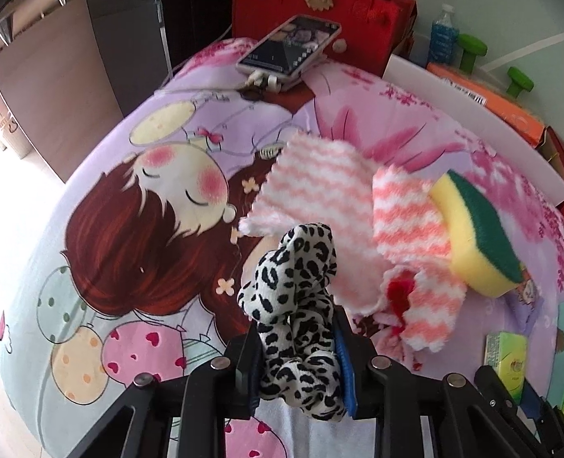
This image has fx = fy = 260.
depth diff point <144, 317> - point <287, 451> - 3.2 centimetres
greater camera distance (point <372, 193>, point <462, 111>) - Point <462, 111>
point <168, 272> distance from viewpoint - 15.9 centimetres
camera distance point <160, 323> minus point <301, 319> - 5.0 centimetres
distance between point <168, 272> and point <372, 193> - 15.7 centimetres
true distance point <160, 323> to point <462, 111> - 45.0 centimetres
